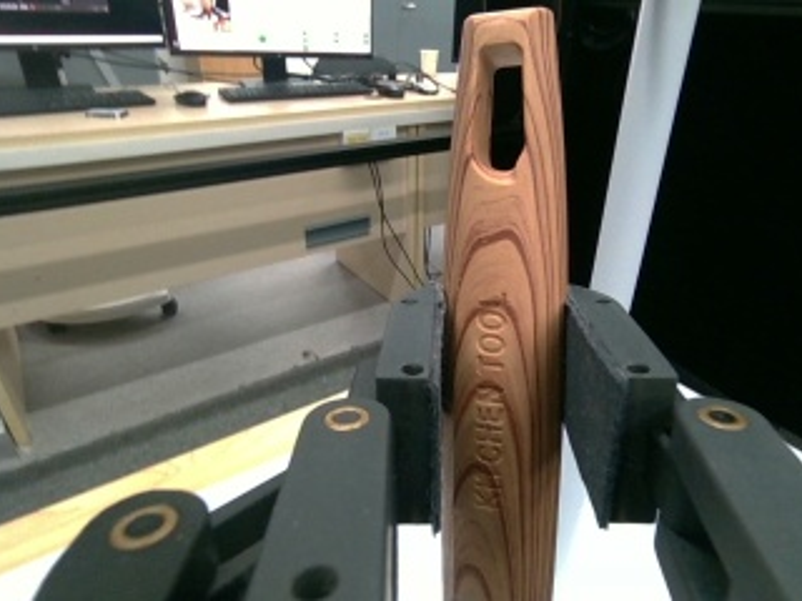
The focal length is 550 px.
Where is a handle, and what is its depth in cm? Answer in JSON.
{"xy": [510, 251], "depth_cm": 9.4}
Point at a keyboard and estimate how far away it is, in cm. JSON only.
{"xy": [38, 103], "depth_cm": 130.2}
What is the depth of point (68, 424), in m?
1.44
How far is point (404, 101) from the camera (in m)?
1.62
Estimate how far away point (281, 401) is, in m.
1.56
